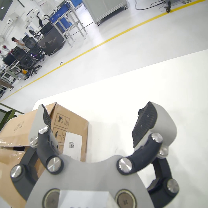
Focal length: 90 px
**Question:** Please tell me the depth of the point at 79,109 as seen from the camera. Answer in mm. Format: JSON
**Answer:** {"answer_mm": 426}

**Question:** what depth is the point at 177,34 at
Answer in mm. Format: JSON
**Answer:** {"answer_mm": 1131}

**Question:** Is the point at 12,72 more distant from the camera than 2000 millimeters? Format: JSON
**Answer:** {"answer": true}

